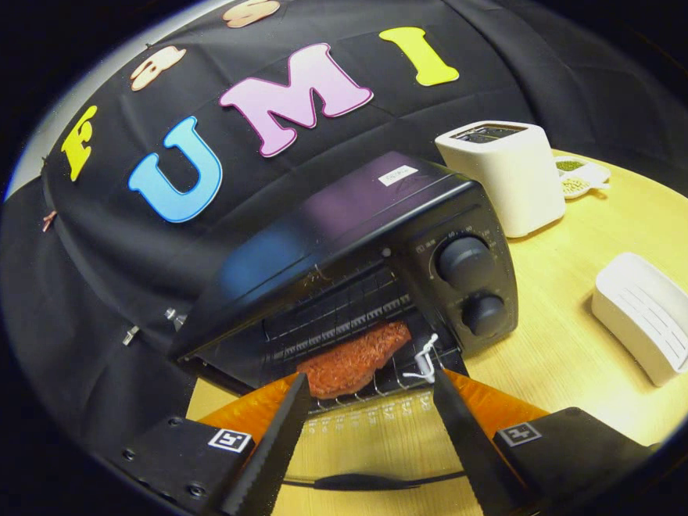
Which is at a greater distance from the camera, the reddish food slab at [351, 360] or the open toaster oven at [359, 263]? Probably the reddish food slab.
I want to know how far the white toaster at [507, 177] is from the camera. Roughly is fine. It's about 25 cm away.
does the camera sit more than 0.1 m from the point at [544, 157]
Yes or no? yes
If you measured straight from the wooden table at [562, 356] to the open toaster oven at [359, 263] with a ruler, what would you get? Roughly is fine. 21 cm
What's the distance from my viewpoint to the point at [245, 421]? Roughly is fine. Maybe 8 cm.
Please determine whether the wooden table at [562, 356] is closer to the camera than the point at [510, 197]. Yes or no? yes
